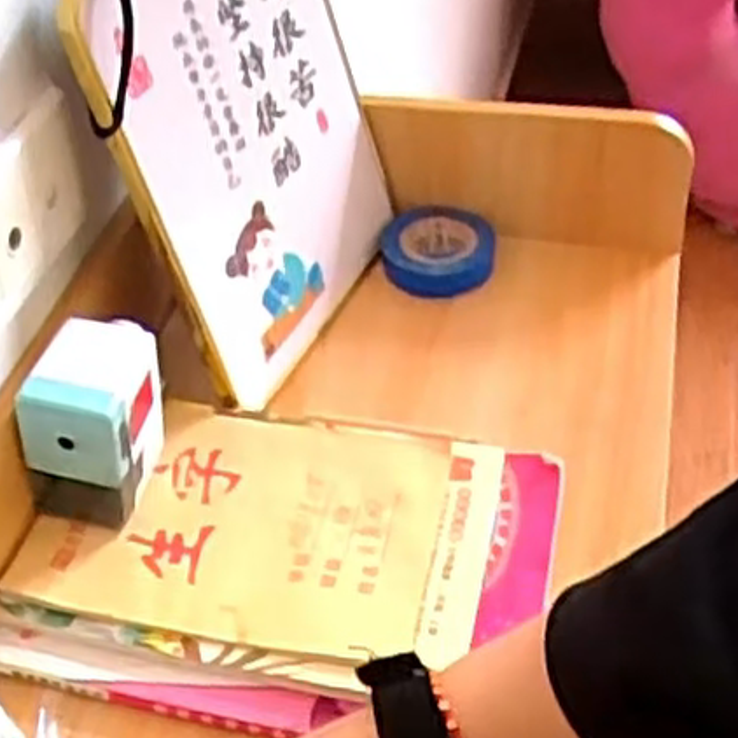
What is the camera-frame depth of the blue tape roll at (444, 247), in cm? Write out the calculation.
Edges: (378, 252), (495, 252)
Actual size parallel to the image plane ~ 7.0 cm
Size in the image = 495 - 378 = 117 px
Focal length ~ 1180 px
Distance = focal length * actual size / size in the image = 1180 * 7.0 / 117 = 70.6 cm
